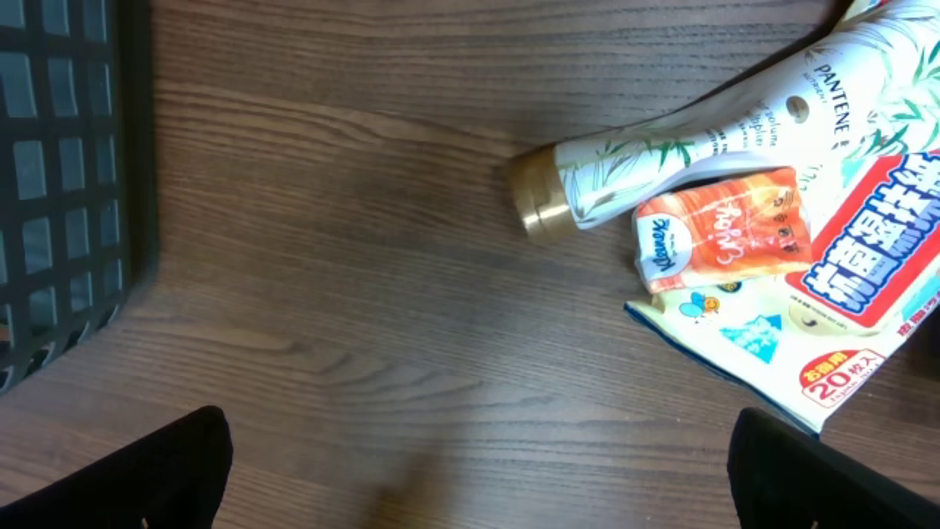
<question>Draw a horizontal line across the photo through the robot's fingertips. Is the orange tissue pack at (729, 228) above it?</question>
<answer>yes</answer>
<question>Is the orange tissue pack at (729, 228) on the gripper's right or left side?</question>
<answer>right</answer>
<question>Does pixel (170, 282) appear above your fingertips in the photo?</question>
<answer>yes</answer>
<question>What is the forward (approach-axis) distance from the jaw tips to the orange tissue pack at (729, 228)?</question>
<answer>approx. 0.146 meters</answer>
